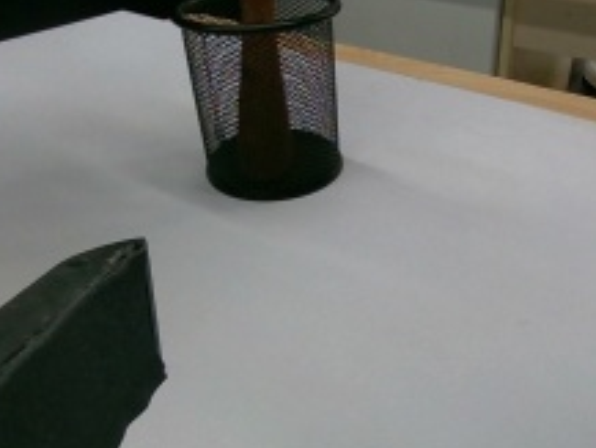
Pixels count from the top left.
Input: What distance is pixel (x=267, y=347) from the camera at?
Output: 0.247 m
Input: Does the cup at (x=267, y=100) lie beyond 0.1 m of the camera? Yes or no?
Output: yes
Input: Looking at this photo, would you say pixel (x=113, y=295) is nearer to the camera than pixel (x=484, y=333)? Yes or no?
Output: yes
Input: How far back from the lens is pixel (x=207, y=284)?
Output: 0.284 m
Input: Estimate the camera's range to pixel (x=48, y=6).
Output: 1.102 m
